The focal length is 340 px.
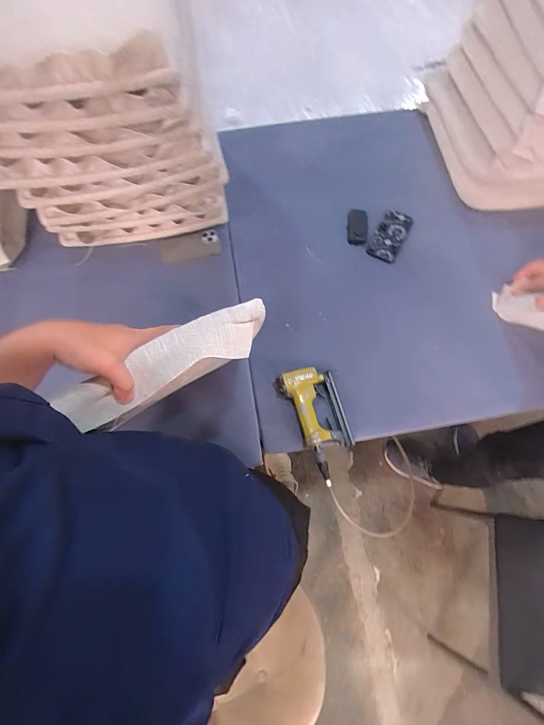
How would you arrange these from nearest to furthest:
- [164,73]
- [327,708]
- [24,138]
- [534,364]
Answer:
[164,73]
[24,138]
[534,364]
[327,708]

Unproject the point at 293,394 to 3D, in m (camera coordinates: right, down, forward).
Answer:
(0.049, 0.075, 0.797)

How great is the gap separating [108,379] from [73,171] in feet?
1.78

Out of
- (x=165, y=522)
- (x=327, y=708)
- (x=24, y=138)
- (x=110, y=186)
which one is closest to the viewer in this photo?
(x=165, y=522)

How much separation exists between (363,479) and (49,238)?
1459 millimetres

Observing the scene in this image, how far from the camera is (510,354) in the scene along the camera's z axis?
3.103 ft

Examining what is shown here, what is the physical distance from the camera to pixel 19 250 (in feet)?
3.08

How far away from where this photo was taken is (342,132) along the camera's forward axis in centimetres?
107.0

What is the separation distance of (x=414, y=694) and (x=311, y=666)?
0.84 meters

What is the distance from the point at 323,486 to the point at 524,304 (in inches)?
42.07

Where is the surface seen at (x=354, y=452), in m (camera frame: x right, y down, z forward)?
(0.376, 0.411, 1.567)

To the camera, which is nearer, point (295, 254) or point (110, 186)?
point (110, 186)

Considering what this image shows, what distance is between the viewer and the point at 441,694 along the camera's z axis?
1.31 metres

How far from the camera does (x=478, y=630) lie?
4.270ft

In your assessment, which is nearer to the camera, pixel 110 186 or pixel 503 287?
pixel 110 186

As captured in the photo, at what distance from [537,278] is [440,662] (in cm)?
147.2

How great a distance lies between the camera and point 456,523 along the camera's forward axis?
57.40 inches

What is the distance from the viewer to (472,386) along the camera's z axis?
0.97 metres

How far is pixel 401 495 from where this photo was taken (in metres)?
1.50

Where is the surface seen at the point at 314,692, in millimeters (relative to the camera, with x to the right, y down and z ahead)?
(99, 759, 793)

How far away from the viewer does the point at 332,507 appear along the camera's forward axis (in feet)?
4.98

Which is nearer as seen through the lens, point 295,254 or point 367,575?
point 295,254

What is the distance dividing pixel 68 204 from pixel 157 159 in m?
0.23
